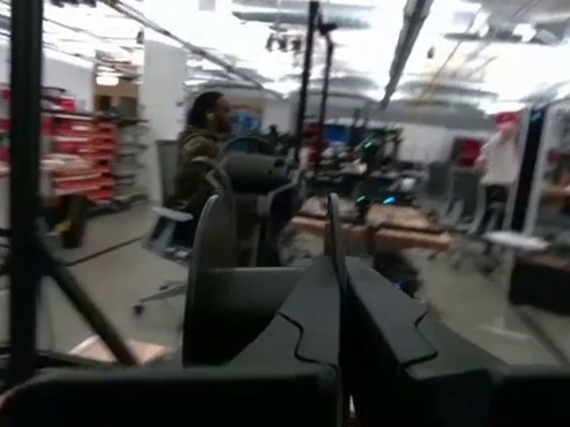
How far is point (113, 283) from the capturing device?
3.288 m

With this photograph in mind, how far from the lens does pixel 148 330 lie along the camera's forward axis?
263.5 cm

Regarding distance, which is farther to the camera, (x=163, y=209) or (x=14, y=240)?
(x=163, y=209)

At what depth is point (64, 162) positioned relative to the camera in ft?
12.605

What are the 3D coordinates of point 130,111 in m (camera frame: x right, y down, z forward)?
(-1.997, -1.326, 5.625)

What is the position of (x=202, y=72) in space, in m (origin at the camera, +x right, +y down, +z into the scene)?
(-1.044, -1.806, 5.530)

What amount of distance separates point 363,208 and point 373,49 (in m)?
3.434

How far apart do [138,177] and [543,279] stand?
4843 millimetres

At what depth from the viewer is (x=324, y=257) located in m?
0.102

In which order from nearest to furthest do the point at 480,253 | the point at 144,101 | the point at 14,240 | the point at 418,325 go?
the point at 418,325 < the point at 14,240 < the point at 480,253 < the point at 144,101

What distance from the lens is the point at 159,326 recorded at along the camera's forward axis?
270.1cm

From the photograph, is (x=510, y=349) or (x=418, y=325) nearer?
(x=418, y=325)

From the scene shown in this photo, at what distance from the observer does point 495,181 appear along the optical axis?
4230 millimetres

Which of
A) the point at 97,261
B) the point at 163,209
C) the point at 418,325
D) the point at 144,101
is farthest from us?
the point at 144,101

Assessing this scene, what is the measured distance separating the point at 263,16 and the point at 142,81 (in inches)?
68.79

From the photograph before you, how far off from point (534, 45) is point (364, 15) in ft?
6.690

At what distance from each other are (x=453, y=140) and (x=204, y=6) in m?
3.467

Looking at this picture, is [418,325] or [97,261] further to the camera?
[97,261]

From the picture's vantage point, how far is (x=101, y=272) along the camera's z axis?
3482 mm

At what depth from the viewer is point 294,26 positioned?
210.92 inches

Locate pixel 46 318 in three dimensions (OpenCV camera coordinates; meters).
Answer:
(-0.388, 0.171, 0.717)

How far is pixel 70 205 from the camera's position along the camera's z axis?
3.966m

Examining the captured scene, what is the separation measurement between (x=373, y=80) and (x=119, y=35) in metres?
3.263
